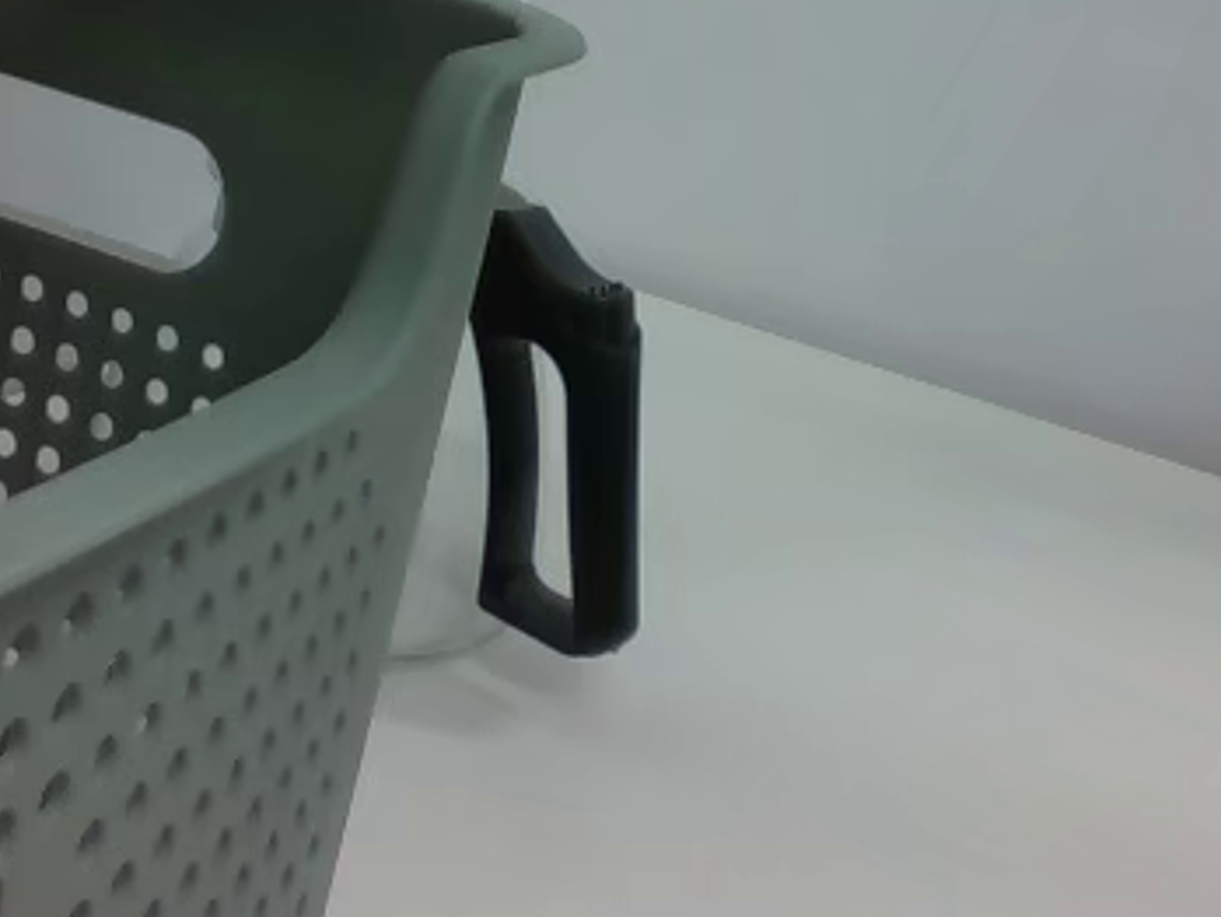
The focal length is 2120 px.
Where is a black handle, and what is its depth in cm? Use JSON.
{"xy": [544, 302], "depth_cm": 51.0}
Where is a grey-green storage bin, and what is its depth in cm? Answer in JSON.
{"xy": [22, 740], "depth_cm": 21.6}
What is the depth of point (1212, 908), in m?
0.51
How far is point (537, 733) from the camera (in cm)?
52.3
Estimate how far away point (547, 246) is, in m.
0.52
